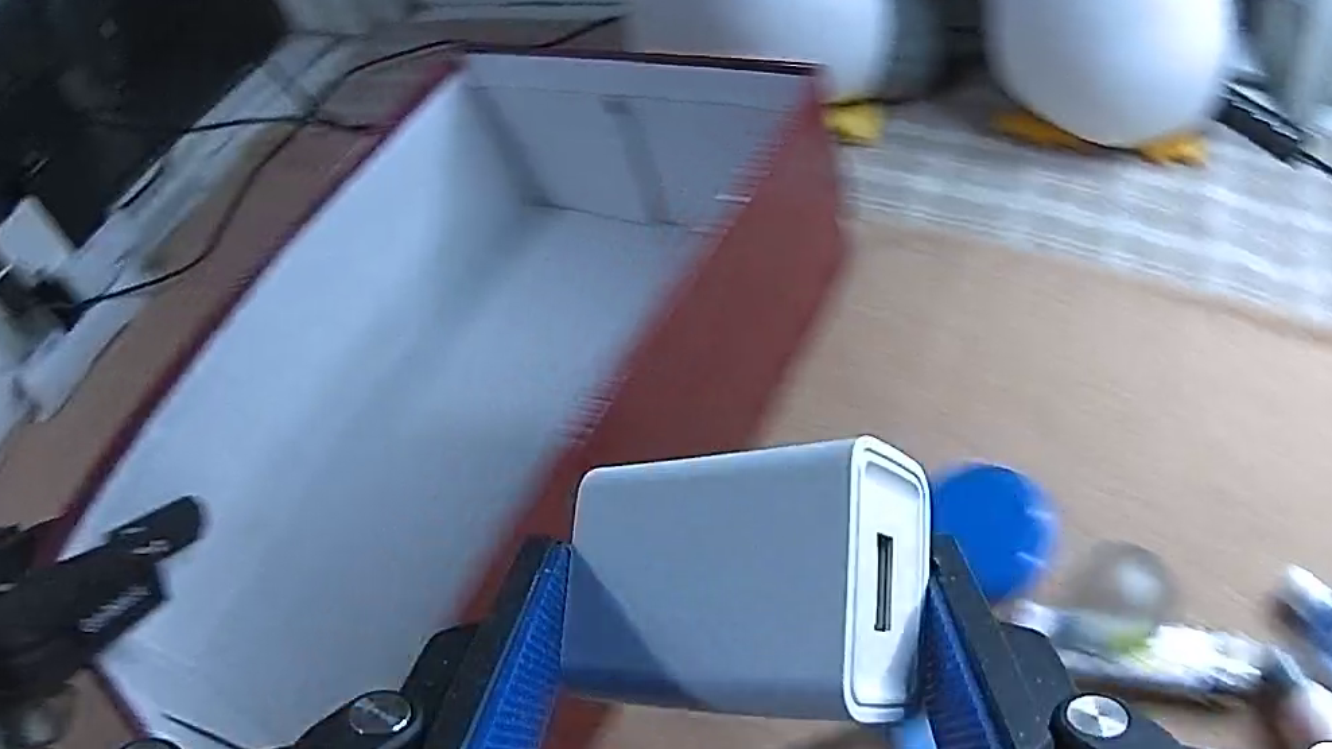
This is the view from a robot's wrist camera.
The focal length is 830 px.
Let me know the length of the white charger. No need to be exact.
5 centimeters
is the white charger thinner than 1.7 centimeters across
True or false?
false
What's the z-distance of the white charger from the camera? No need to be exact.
10 centimeters
